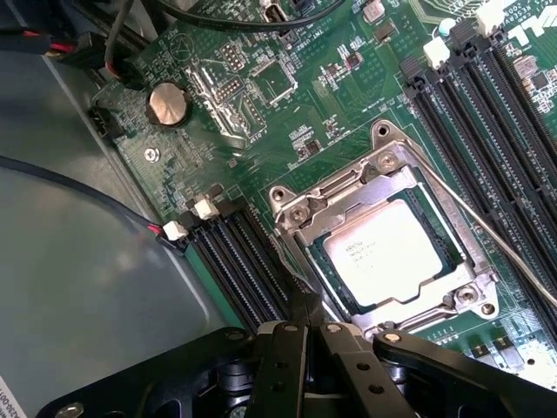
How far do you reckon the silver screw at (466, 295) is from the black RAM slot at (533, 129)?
75 millimeters
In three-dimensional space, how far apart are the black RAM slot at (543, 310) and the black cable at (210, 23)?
185 millimeters
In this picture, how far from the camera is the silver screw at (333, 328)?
114 millimeters
